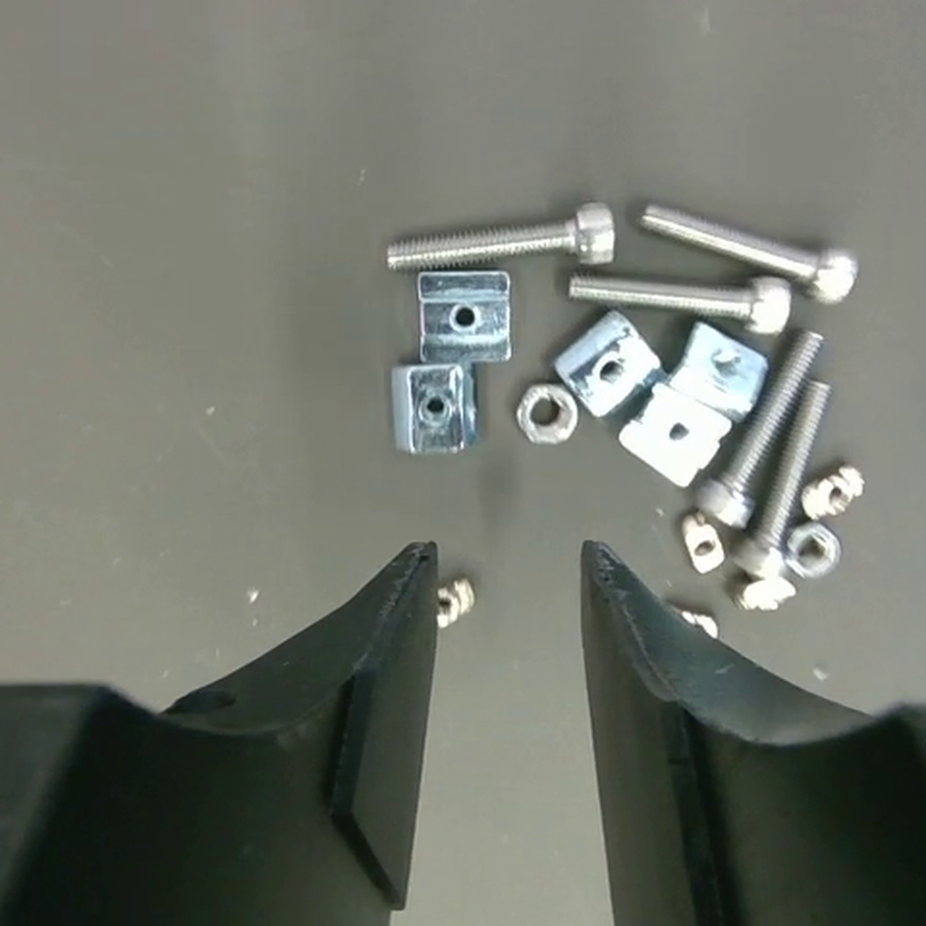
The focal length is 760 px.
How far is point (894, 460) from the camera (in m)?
0.188
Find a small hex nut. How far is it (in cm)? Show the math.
Location: (544, 396)
Opposite edges: (517, 414), (577, 414)
Size in the image = 577 - 517 = 60 px
Actual size: about 1.4 cm
Distance from the camera = focal length * actual size / size in the image = 760 * 1.4 / 60 = 17.7 cm
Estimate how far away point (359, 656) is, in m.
0.089
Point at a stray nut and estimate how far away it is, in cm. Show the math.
Location: (699, 535)
Opposite edges: (691, 513), (713, 568)
Size in the image = sqrt((713 - 691)^2 + (568 - 513)^2) = 59 px
Actual size: about 1.5 cm
Distance from the camera = focal length * actual size / size in the image = 760 * 1.5 / 59 = 19.3 cm
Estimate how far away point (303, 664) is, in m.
0.087
